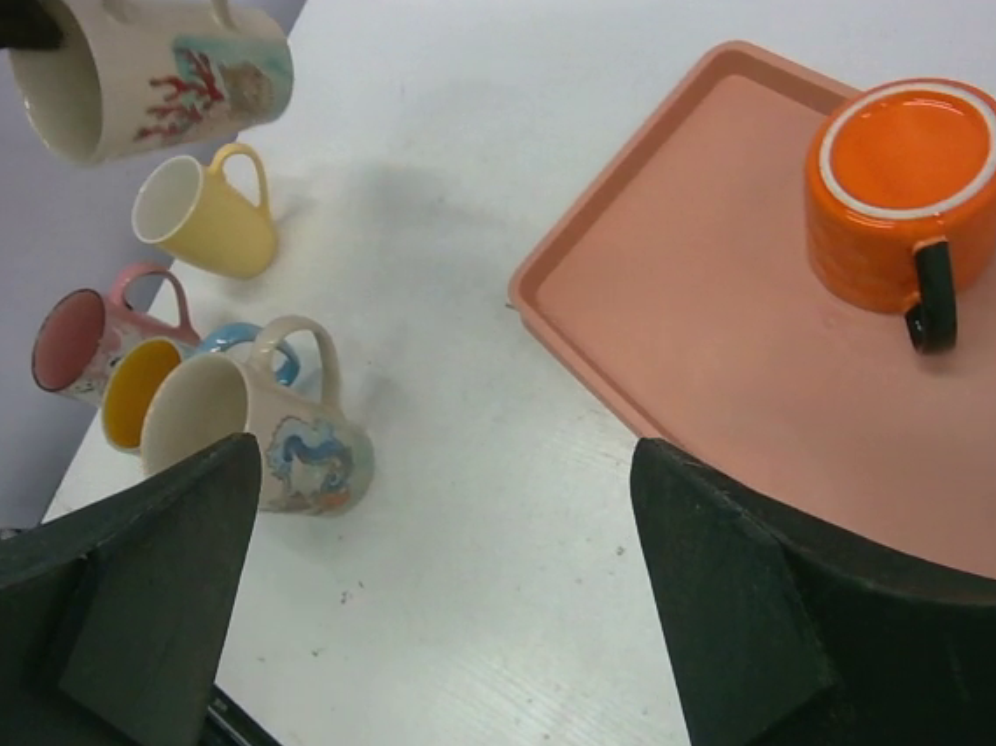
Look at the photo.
how much do we shift the wrist sideways to center the fingers on the pink tray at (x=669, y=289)
I need it in cm.
Answer: right by 13.4 cm
Align with the black handle at (x=930, y=319): left or right?
Answer: right
